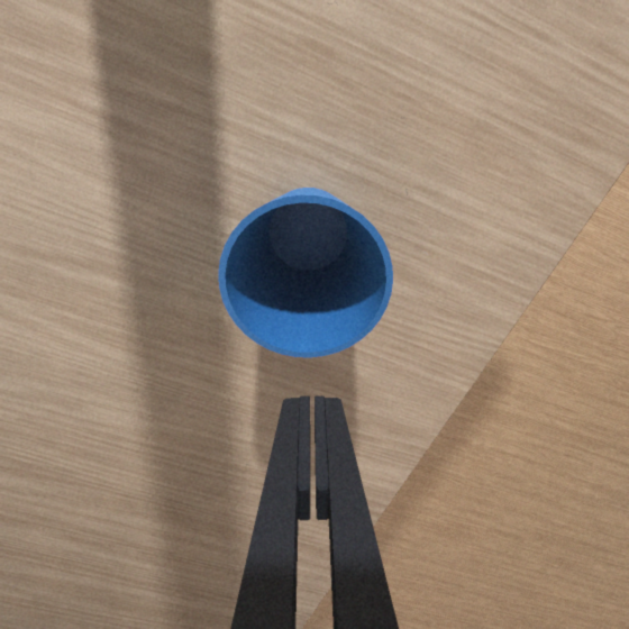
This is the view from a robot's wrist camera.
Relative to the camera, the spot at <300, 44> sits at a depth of 0.210 meters.
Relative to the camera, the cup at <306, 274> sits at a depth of 0.256 meters.
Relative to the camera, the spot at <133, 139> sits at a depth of 0.230 meters.
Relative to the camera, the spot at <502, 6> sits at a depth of 0.203 meters.
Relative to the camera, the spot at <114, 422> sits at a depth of 0.322 meters.
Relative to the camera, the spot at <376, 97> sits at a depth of 0.221 meters.
